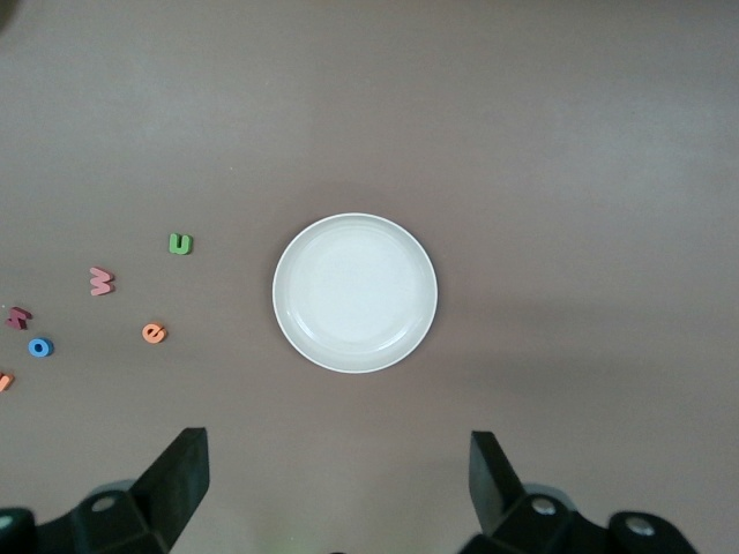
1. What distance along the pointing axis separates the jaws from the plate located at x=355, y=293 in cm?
39.7
